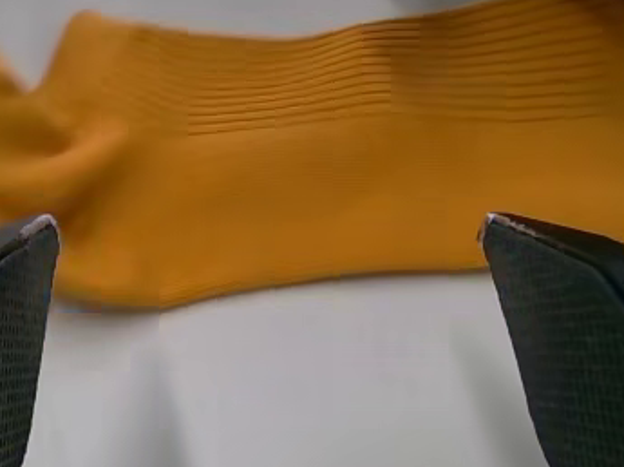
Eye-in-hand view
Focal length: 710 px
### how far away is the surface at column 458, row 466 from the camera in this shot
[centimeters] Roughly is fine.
14

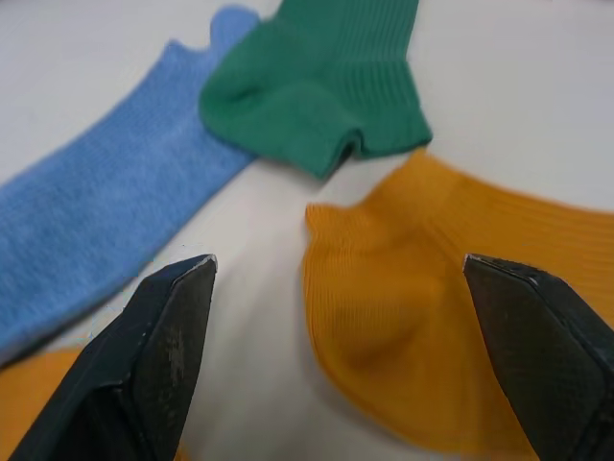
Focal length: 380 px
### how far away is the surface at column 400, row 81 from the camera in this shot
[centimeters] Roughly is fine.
17

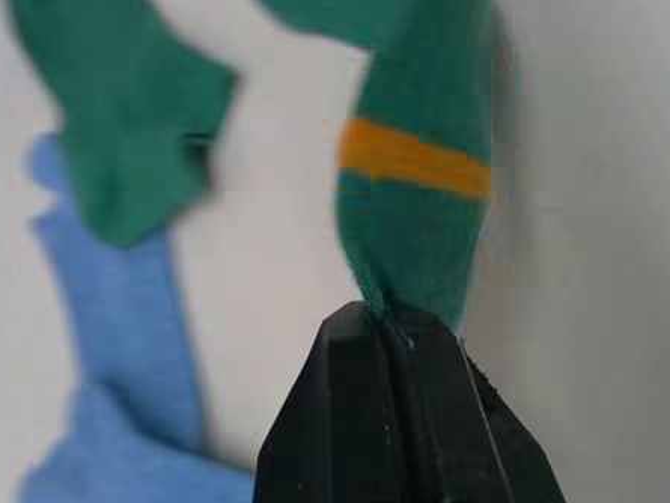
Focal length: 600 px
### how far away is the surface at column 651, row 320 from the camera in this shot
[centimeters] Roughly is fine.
14

